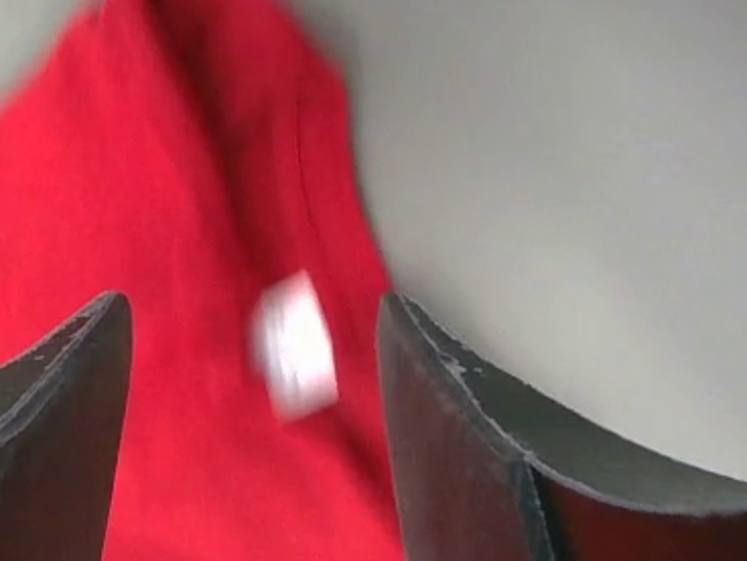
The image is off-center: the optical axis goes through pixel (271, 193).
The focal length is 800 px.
With the camera at the origin and axes x right, y up, z backward, what are the coordinates of the small white label in millimeters?

(6, -44, -238)

